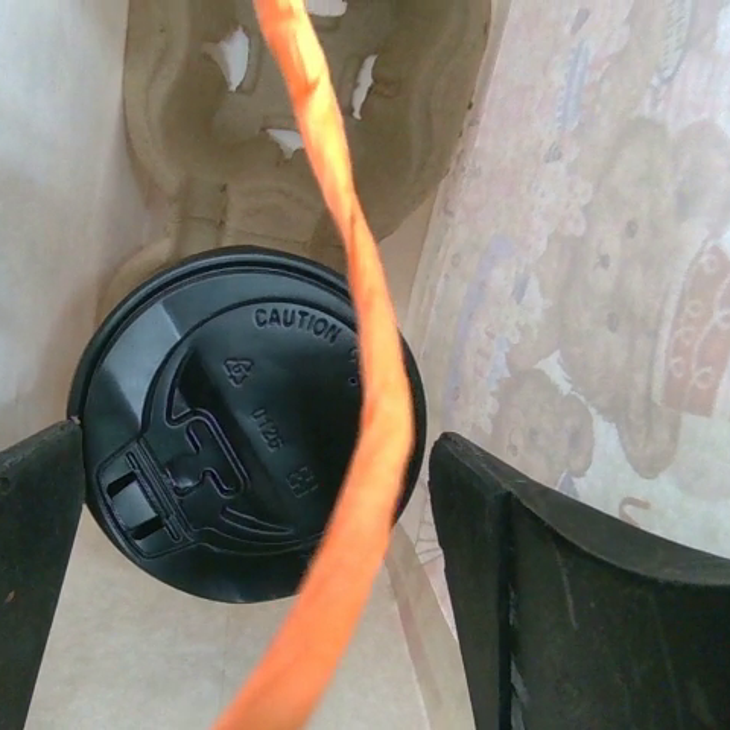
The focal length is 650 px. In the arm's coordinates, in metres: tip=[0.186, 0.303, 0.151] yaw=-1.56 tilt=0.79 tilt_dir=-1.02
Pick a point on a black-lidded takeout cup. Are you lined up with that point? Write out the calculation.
Black-lidded takeout cup: at (206, 396)
Spot straight below the gripper: (254, 440)
Error right in the image: about -0.008 m
Error up in the image: about 0.012 m
Image right, in the arm's axes = (cos(yaw), sin(yaw)) = (cos(-1.56), sin(-1.56)) = (0.011, -1.000)
Image up, in the arm's axes = (-sin(yaw), cos(yaw)) = (1.000, 0.011)
Move = error right * image right + error up * image up = -0.008 * (0.011, -1.000) + 0.012 * (1.000, 0.011) = (0.012, 0.008) m
Target = tip + move = (0.186, 0.303) + (0.012, 0.008) = (0.198, 0.311) m
Distance to move = sqrt(0.012^2 + 0.008^2) = 0.014 m
Lined up (within 0.02 m)? 0.014 < 0.02, so yes
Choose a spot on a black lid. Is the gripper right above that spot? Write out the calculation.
Black lid: at (244, 403)
Spot straight below the gripper: (254, 440)
Error right in the image: about -0.002 m
Error up in the image: about 0.010 m
Image right, in the arm's axes = (cos(yaw), sin(yaw)) = (cos(-1.56), sin(-1.56)) = (0.011, -1.000)
Image up, in the arm's axes = (-sin(yaw), cos(yaw)) = (1.000, 0.011)
Move = error right * image right + error up * image up = -0.002 * (0.011, -1.000) + 0.010 * (1.000, 0.011) = (0.010, 0.002) m
Target = tip + move = (0.186, 0.303) + (0.010, 0.002) = (0.196, 0.305) m
Distance to move = sqrt(0.010^2 + 0.002^2) = 0.010 m
Lined up (within 0.02 m)? 0.010 < 0.02, so yes
